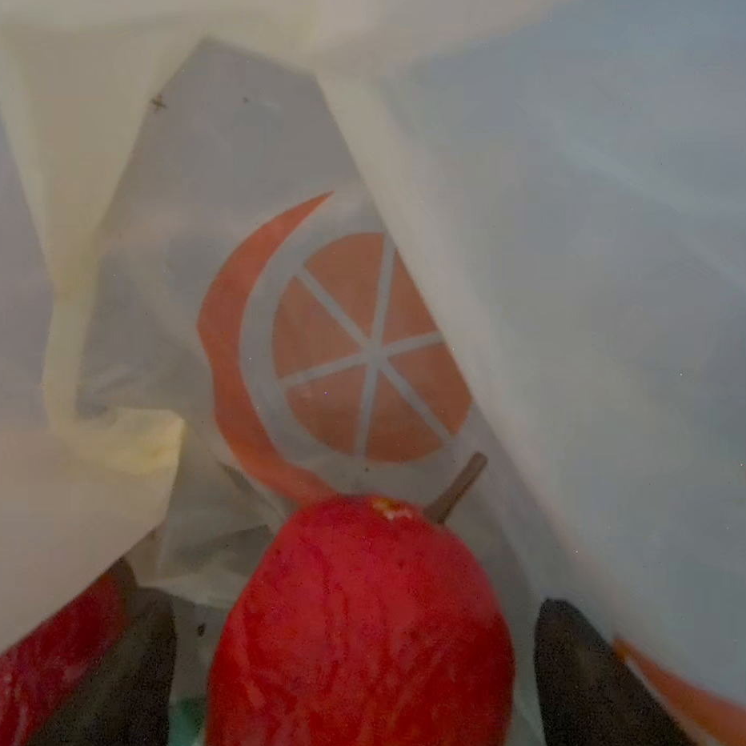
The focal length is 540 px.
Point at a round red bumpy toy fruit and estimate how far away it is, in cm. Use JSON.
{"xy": [363, 667], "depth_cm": 8.0}
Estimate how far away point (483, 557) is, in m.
0.119
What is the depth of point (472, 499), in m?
0.123
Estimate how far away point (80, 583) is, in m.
0.126
